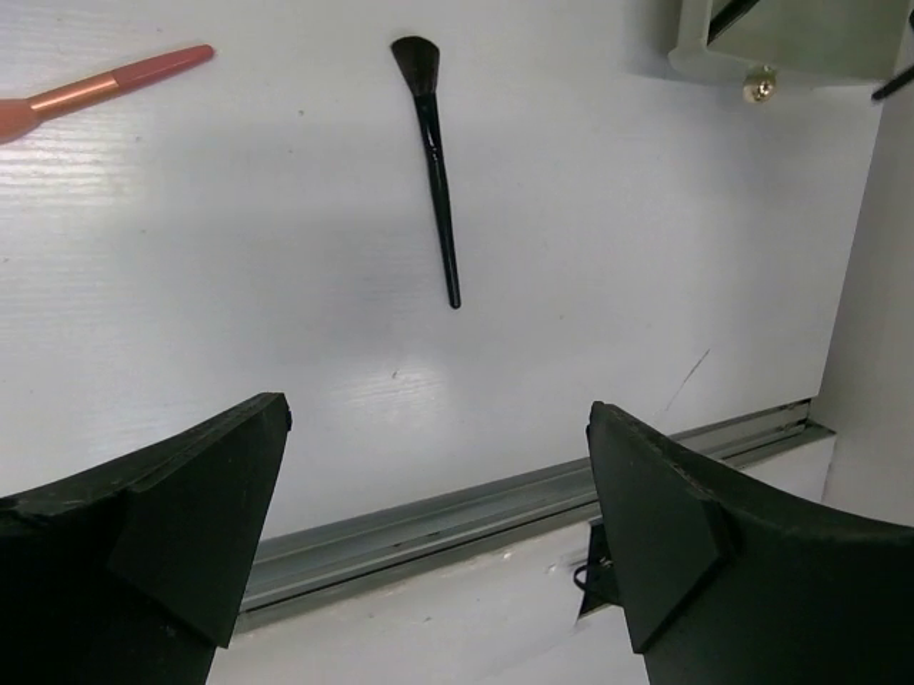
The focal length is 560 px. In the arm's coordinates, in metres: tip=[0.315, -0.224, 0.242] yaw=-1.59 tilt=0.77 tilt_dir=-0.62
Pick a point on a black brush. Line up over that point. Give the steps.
Black brush: at (437, 171)
Spot straight below the gripper: (269, 287)
Error right in the picture ≈ 0.110 m
Error up in the picture ≈ 0.069 m
Picture right, in the arm's axes = (cos(yaw), sin(yaw)) = (cos(-1.59), sin(-1.59)) = (-0.019, -1.000)
Picture up, in the arm's axes = (-sin(yaw), cos(yaw)) = (1.000, -0.019)
Move = error right · picture right + error up · picture up = 0.110 · (-0.019, -1.000) + 0.069 · (1.000, -0.019) = (0.067, -0.111) m
Target = tip + move = (0.315, -0.224) + (0.067, -0.111) = (0.382, -0.335) m
Length of the move = √(0.067² + (-0.111)²) = 0.130 m
Lined up before the move (within 0.02 m)? 0.130 ≥ 0.02, so no
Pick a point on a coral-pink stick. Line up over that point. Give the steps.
Coral-pink stick: at (107, 86)
Spot straight below the gripper: (269, 287)
Error right in the picture ≈ -0.071 m
Error up in the picture ≈ 0.107 m
Picture right, in the arm's axes = (cos(yaw), sin(yaw)) = (cos(-1.59), sin(-1.59)) = (-0.019, -1.000)
Picture up, in the arm's axes = (-sin(yaw), cos(yaw)) = (1.000, -0.019)
Move = error right · picture right + error up · picture up = -0.071 · (-0.019, -1.000) + 0.107 · (1.000, -0.019) = (0.108, 0.069) m
Target = tip + move = (0.315, -0.224) + (0.108, 0.069) = (0.423, -0.155) m
Length of the move = √(0.108² + 0.069²) = 0.128 m
Lined up before the move (within 0.02 m)? 0.128 ≥ 0.02, so no
